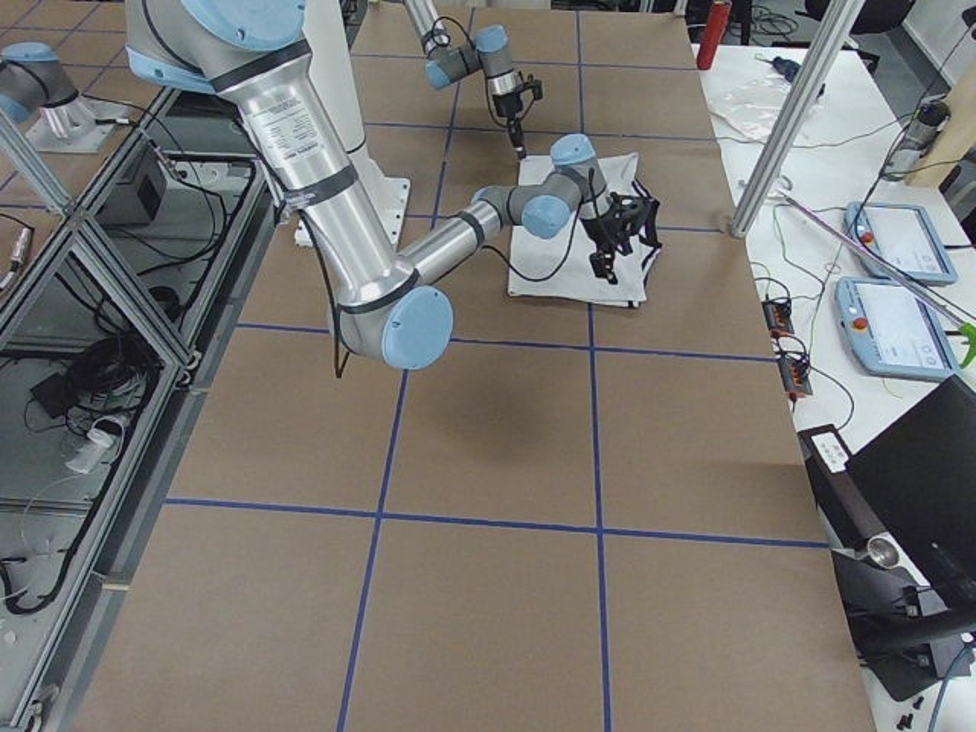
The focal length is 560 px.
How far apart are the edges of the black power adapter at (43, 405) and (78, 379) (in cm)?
14.5
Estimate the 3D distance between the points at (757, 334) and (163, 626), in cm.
127.9
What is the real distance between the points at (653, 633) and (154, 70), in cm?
104.3
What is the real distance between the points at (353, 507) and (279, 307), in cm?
53.0
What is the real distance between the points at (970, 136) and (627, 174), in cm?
97.3
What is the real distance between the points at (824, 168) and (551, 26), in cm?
108.3
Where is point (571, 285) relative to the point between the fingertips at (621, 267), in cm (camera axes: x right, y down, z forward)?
-9.6, 2.8, 9.4
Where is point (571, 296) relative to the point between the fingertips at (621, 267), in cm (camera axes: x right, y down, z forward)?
-9.8, 5.5, 8.1
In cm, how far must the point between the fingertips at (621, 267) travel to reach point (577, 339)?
18.3
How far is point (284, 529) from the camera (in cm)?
100.7
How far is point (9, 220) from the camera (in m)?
1.501
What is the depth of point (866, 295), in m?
1.432
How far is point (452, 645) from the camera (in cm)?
90.2
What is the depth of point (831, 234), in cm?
158.0
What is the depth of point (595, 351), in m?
1.237
